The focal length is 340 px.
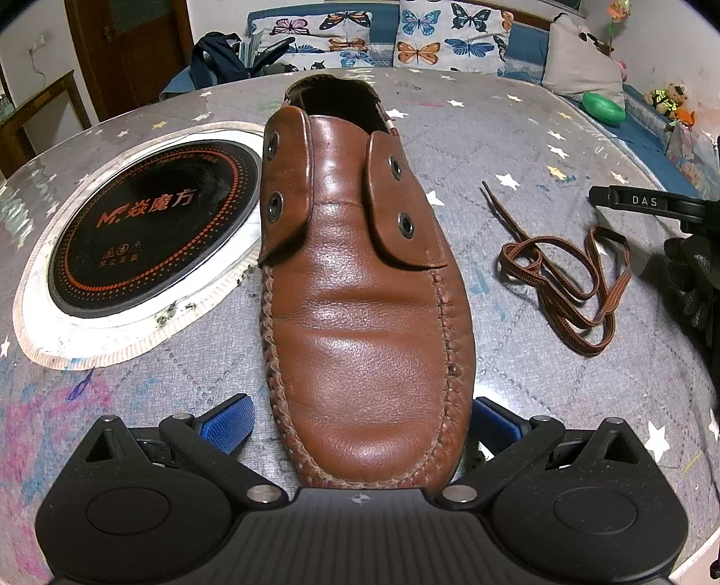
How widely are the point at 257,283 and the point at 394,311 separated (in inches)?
3.87

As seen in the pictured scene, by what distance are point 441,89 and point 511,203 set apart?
267 millimetres

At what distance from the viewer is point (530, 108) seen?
37.1cm

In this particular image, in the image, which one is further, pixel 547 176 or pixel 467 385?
pixel 547 176

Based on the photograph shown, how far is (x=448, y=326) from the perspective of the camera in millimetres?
128

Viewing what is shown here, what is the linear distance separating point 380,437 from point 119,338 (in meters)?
0.167

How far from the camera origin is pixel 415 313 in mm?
122

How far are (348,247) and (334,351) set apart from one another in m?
0.036

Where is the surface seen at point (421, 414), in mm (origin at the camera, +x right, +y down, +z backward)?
(21, 34, -106)

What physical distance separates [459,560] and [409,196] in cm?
12.5

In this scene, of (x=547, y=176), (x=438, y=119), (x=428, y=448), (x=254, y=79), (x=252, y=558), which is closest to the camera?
(x=252, y=558)

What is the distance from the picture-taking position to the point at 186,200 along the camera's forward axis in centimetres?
23.3

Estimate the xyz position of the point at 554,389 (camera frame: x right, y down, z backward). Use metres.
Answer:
(0.101, 0.041, -0.148)

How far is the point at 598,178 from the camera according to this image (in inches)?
10.79

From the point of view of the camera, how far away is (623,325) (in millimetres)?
170

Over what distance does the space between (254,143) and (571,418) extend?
13.26 inches

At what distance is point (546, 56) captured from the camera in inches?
50.61

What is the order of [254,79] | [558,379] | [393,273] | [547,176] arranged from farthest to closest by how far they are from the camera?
1. [254,79]
2. [547,176]
3. [558,379]
4. [393,273]

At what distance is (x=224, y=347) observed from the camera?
6.36 inches

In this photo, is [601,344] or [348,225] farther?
[601,344]

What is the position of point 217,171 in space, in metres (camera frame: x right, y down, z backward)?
(-0.127, -0.124, -0.256)

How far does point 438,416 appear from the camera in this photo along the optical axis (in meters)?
0.108

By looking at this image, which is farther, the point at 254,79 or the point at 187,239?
the point at 254,79
